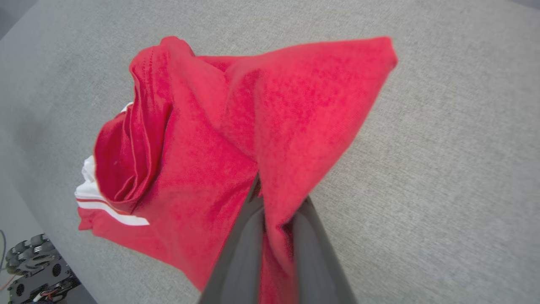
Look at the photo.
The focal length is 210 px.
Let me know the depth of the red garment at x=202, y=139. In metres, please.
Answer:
I'd estimate 0.142 m.
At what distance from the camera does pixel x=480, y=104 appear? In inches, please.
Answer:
6.3 in from the camera.
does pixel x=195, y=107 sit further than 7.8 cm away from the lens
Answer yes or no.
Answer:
Yes
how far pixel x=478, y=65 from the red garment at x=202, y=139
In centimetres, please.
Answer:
Roughly 24.1 cm in a straight line.
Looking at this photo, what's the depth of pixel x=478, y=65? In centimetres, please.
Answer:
Somewhere near 17.2 cm.
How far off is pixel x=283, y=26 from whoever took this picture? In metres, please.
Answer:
Depth: 0.216 m.
